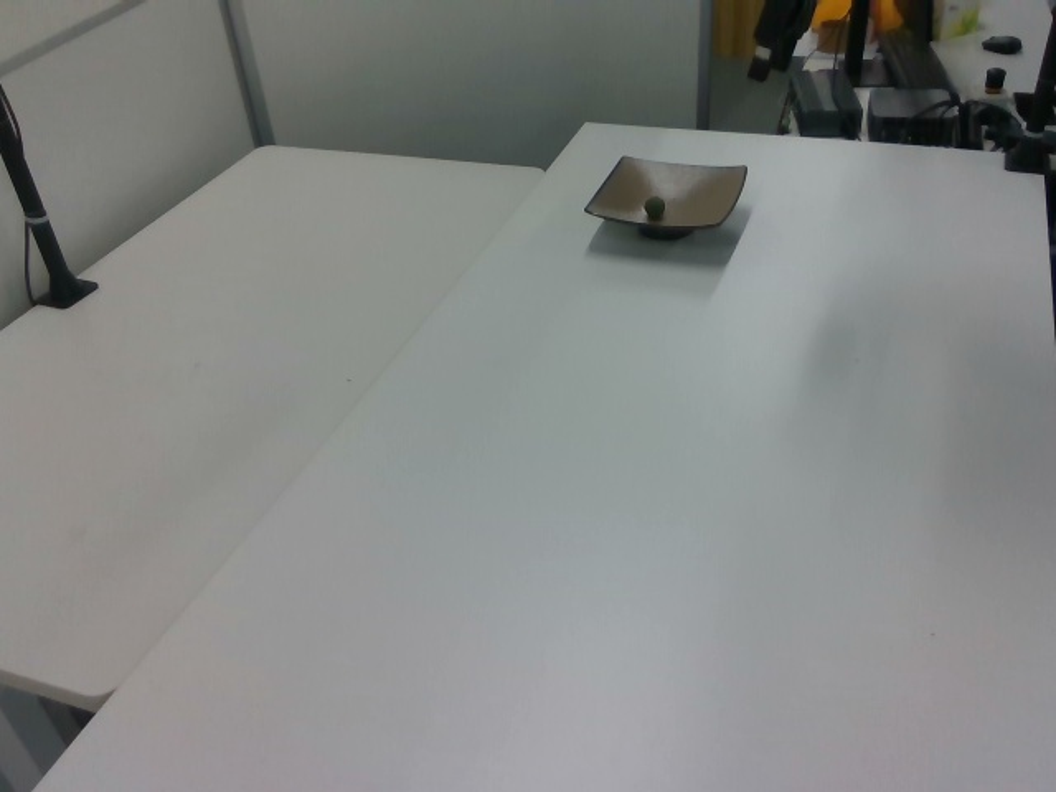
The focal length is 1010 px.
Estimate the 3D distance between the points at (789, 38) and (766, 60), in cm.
10.1
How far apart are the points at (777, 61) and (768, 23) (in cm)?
10.2
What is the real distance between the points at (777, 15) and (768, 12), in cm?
1.2
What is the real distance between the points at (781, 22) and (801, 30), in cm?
10.9
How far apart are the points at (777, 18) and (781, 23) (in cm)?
0.6
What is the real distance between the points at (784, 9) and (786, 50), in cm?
12.9
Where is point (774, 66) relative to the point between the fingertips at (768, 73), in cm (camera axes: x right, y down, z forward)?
1.6, -1.9, 3.5
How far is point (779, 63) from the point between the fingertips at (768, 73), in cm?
4.4
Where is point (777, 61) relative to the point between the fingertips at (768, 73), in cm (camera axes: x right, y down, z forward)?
1.9, -2.4, 3.1
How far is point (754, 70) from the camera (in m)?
1.14
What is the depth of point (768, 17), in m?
1.09
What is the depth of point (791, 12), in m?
1.12
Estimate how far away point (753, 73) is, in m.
1.14
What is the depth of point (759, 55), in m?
1.13
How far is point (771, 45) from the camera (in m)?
1.10
